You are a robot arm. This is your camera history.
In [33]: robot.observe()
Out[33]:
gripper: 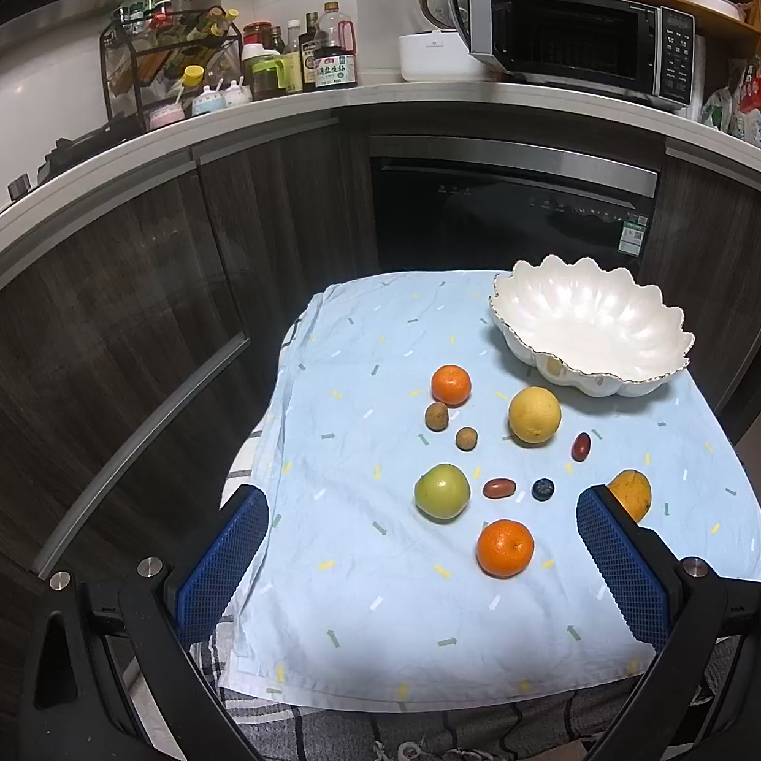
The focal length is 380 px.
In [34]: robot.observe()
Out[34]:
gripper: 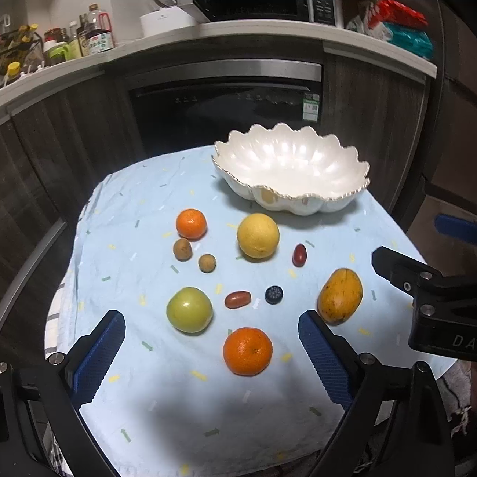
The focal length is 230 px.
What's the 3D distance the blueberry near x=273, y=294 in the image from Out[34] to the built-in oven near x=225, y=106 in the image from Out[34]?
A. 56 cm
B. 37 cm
A
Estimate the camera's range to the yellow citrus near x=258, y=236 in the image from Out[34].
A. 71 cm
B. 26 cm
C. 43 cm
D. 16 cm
B
